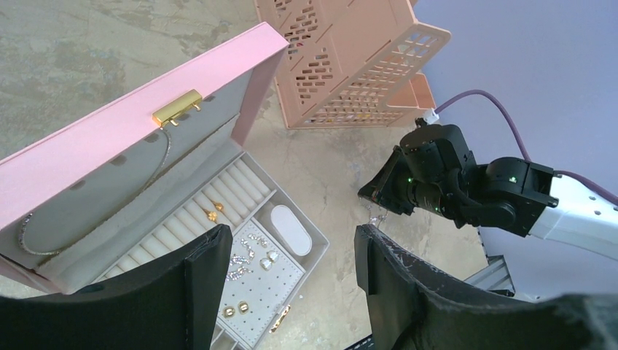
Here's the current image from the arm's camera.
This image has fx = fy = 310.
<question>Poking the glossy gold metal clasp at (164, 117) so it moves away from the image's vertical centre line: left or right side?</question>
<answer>right</answer>
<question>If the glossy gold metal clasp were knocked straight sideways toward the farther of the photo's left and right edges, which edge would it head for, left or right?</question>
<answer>right</answer>
